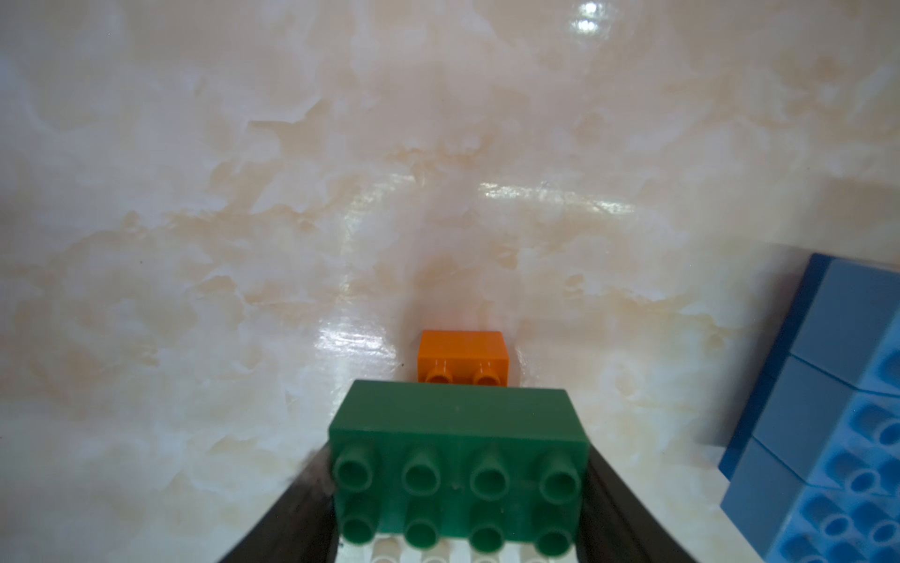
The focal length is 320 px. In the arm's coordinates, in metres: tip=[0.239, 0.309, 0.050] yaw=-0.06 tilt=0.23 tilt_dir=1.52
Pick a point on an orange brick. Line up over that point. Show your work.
Orange brick: pixel (461, 353)
Going straight down, the gripper lands at: (452, 454)
Gap right in the picture ≈ 0.003 m
Gap up in the picture ≈ 0.021 m
Picture right, in the arm's axes = (cos(yaw), sin(yaw)) = (cos(-0.06), sin(-0.06)) = (0.998, -0.060)
Picture up, in the arm's axes = (-sin(yaw), cos(yaw)) = (0.060, 0.998)
Move = gap right · picture right + gap up · picture up = 0.003 · (0.998, -0.060) + 0.021 · (0.060, 0.998) = (0.004, 0.021) m
Target = tip + move = (0.239, 0.309) + (0.004, 0.021) = (0.243, 0.330) m
Length of the move = √(0.004² + 0.021²) = 0.021 m
Already lined up (within 0.02 m)? 0.021 ≥ 0.02, so no
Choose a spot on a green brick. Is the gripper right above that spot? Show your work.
Green brick: pixel (457, 438)
Going straight down, the gripper lands at: (452, 454)
Gap right in the picture ≈ 0.001 m
Gap up in the picture ≈ 0.023 m
Picture right, in the arm's axes = (cos(yaw), sin(yaw)) = (cos(-0.06), sin(-0.06)) = (0.998, -0.060)
Picture up, in the arm's axes = (-sin(yaw), cos(yaw)) = (0.060, 0.998)
Move = gap right · picture right + gap up · picture up = 0.001 · (0.998, -0.060) + 0.023 · (0.060, 0.998) = (0.002, 0.023) m
Target = tip + move = (0.239, 0.309) + (0.002, 0.023) = (0.241, 0.332) m
Length of the move = √(0.002² + 0.023²) = 0.023 m
Lined up (within 0.02 m)? 0.023 ≥ 0.02, so no
